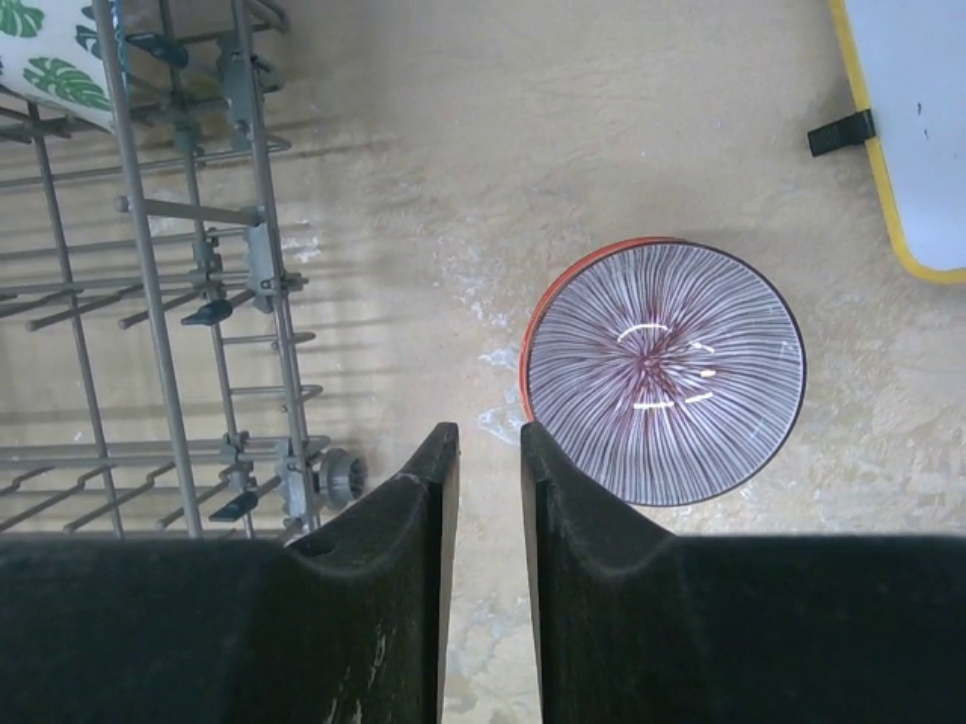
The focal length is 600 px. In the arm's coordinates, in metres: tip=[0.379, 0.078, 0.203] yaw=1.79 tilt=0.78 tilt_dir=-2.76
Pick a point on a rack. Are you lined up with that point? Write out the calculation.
Rack: pixel (310, 481)
Where the gripper would land, going straight down: (529, 375)
Offset right in the picture ≈ -0.109 m
Offset up in the picture ≈ -0.056 m
Picture right, in the arm's axes = (cos(yaw), sin(yaw)) = (cos(1.79), sin(1.79)) = (-0.217, 0.976)
Picture up, in the arm's axes = (-sin(yaw), cos(yaw)) = (-0.976, -0.217)
Move = offset right × picture right + offset up × picture up = -0.109 × (-0.217, 0.976) + (-0.056) × (-0.976, -0.217) = (0.078, -0.094) m
Goal = tip + move = (0.379, 0.078) + (0.078, -0.094) = (0.457, -0.016) m
Length of the move = √(0.078² + (-0.094)²) = 0.122 m
Lined up (within 0.02 m)? 0.122 ≥ 0.02, so no
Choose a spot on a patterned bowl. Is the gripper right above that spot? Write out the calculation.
Patterned bowl: pixel (661, 361)
Where the gripper would land, going straight down: (529, 375)
Offset right in the picture ≈ 0.060 m
Offset up in the picture ≈ 0.002 m
Picture right, in the arm's axes = (cos(yaw), sin(yaw)) = (cos(1.79), sin(1.79)) = (-0.217, 0.976)
Picture up, in the arm's axes = (-sin(yaw), cos(yaw)) = (-0.976, -0.217)
Move = offset right × picture right + offset up × picture up = 0.060 × (-0.217, 0.976) + 0.002 × (-0.976, -0.217) = (-0.015, 0.058) m
Goal = tip + move = (0.379, 0.078) + (-0.015, 0.058) = (0.364, 0.136) m
Length of the move = √((-0.015)² + 0.058²) = 0.060 m
Lined up (within 0.02 m)? 0.060 ≥ 0.02, so no
